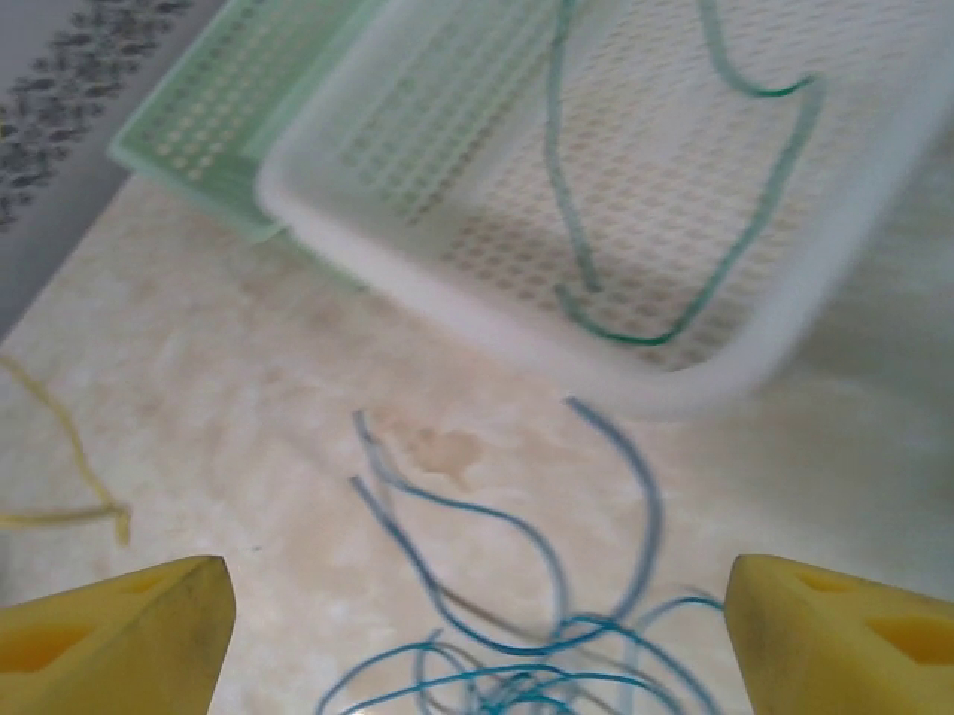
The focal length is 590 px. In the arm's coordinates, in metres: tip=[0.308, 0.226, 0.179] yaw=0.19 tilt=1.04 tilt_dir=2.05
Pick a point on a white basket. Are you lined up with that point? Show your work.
White basket: pixel (406, 175)
Spot straight below the gripper: (668, 650)
Error right in the image ≈ -0.097 m
Error up in the image ≈ 0.249 m
Image right, in the arm's axes = (cos(yaw), sin(yaw)) = (cos(0.19), sin(0.19)) = (0.982, 0.189)
Image up, in the arm's axes = (-sin(yaw), cos(yaw)) = (-0.189, 0.982)
Move = error right × image right + error up × image up = -0.097 × (0.982, 0.189) + 0.249 × (-0.189, 0.982) = (-0.142, 0.226) m
Target = tip + move = (0.308, 0.226) + (-0.142, 0.226) = (0.166, 0.452) m
Distance to move = √((-0.142)² + 0.226²) = 0.267 m
Lined up (within 0.02 m)? 0.267 ≥ 0.02, so no
